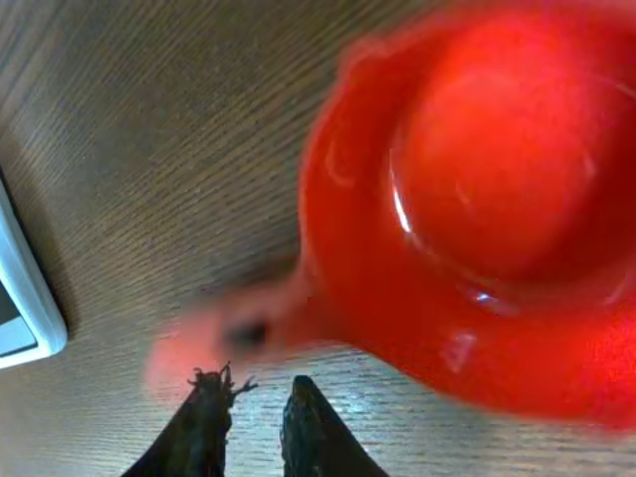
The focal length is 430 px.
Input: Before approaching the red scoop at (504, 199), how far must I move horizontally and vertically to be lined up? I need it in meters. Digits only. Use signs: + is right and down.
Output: [+0.045, -0.044]
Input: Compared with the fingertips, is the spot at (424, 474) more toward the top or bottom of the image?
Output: bottom
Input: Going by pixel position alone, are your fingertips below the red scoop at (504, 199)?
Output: yes
